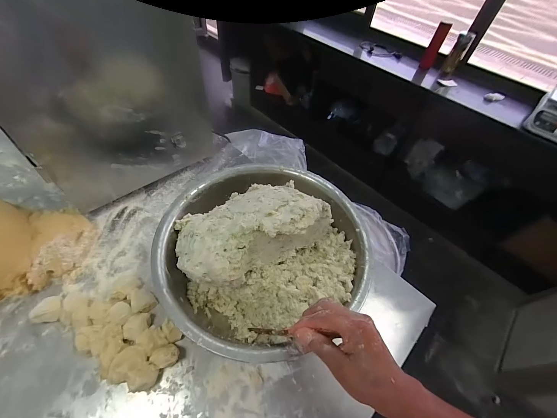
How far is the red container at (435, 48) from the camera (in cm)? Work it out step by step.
Endpoints: (446, 22), (422, 70)
Actual span: about 31.4 cm
Span in the image = sqrt((446 - 422)^2 + (70 - 22)^2) = 54 px
Focal length: about 250 px
Depth = focal length * actual span / span in the image = 250 * 31.4 / 54 = 145.4 cm
